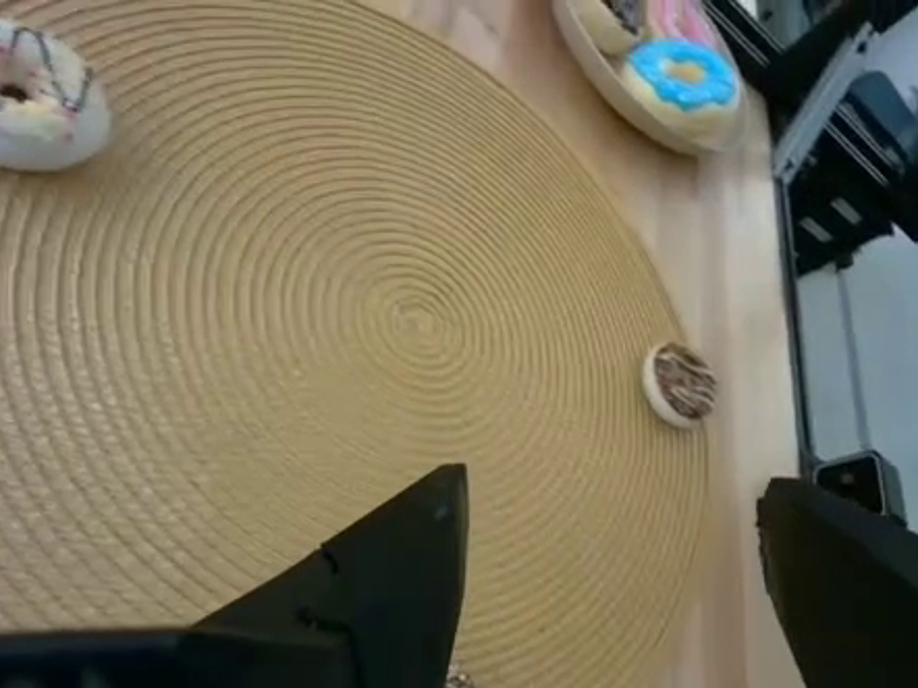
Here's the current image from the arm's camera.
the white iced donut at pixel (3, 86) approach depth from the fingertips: 128 millimetres
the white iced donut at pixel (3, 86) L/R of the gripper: Left
